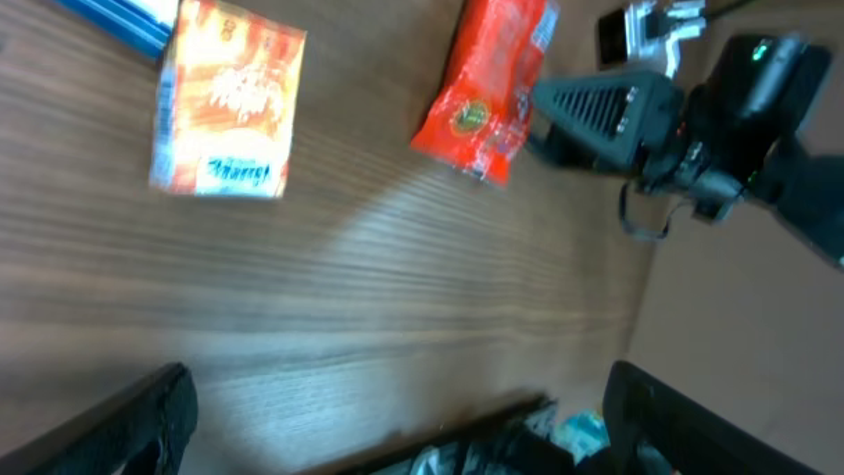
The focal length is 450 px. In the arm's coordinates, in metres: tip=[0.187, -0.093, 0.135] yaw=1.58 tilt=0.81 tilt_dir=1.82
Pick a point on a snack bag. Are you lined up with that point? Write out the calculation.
Snack bag: pixel (231, 70)
Going straight down, the gripper lands at: (152, 232)
Offset right in the image ~ 0.030 m
Offset up in the image ~ 0.068 m
Image right, in the arm's axes = (cos(yaw), sin(yaw)) = (cos(1.58), sin(1.58)) = (-0.009, 1.000)
Image up, in the arm's axes = (-sin(yaw), cos(yaw)) = (-1.000, -0.009)
Move = offset right * image right + offset up * image up = 0.030 * (-0.009, 1.000) + 0.068 * (-1.000, -0.009) = (-0.068, 0.029) m
Target = tip + move = (0.187, -0.093) + (-0.068, 0.029) = (0.119, -0.064) m
Distance to move = sqrt((-0.068)**2 + 0.029**2) = 0.074 m
Lined up (within 0.02 m)? 0.074 >= 0.02, so no
